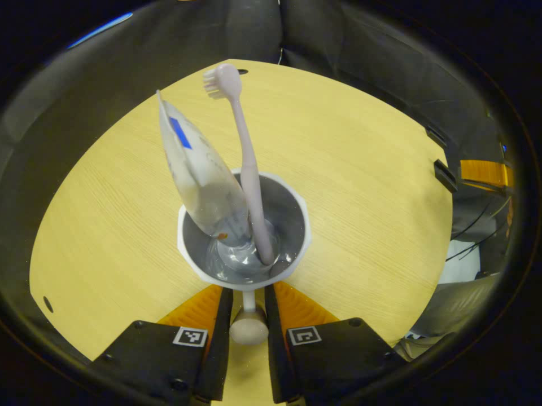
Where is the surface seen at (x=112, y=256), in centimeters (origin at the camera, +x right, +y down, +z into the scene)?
(-24.3, 9.6, 18.9)

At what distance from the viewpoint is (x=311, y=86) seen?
0.425m

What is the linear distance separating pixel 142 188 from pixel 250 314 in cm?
26.9

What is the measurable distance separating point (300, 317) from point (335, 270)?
6.37 inches

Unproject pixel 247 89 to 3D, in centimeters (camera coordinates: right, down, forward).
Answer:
(-4.7, -33.6, 38.1)

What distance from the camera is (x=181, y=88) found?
0.350 meters

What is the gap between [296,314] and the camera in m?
0.088

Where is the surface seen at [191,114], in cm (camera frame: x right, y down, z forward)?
(-16.2, -21.9, 31.7)

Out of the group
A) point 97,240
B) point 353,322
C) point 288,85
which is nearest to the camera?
point 353,322

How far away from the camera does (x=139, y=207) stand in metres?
0.227

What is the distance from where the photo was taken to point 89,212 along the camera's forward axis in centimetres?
20.7

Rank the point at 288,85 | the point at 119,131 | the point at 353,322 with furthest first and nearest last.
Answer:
the point at 288,85
the point at 119,131
the point at 353,322

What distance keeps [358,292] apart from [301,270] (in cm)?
10.7

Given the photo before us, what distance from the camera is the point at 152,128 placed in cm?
29.6

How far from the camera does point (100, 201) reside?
220mm

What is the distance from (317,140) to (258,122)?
0.120 m

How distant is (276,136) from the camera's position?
1.013 ft

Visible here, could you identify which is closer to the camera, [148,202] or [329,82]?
[148,202]

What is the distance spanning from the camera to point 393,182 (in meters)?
0.302

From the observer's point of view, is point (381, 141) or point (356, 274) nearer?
point (356, 274)

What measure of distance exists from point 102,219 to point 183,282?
19.6cm

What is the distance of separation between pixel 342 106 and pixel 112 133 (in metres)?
0.594
